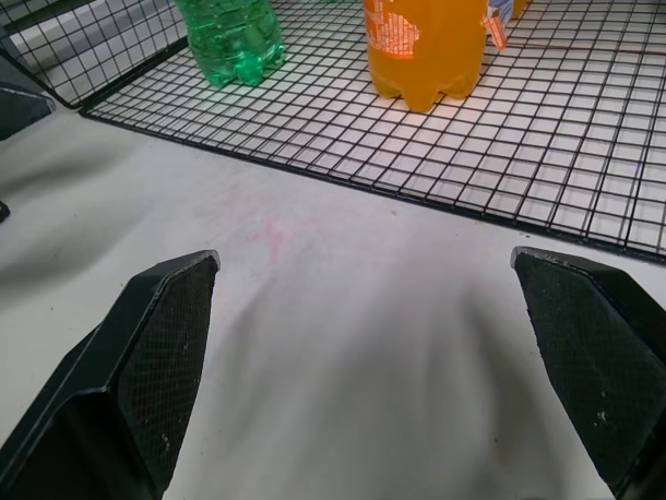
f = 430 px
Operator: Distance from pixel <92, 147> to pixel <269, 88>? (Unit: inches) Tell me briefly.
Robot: It comes to 4.7 in.
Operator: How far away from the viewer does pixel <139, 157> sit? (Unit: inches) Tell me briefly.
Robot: Approximately 9.9 in.
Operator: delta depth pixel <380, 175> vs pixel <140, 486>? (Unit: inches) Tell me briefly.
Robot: 5.2 in farther.
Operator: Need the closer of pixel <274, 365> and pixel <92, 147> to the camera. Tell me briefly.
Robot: Should be pixel <274, 365>.
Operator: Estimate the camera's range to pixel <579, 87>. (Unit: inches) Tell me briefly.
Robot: The depth is 8.5 in.
